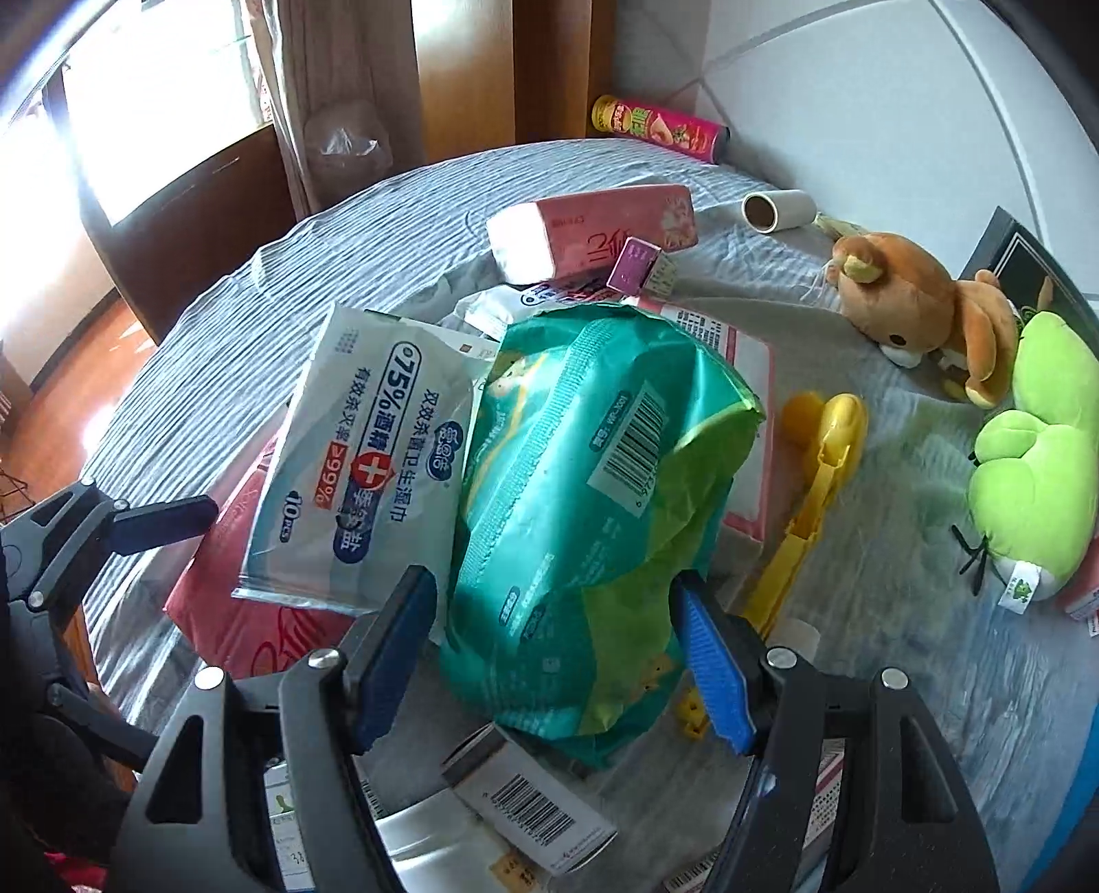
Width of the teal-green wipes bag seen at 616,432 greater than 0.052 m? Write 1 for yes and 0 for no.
1
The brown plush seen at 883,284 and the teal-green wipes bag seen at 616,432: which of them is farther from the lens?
The brown plush is deeper.
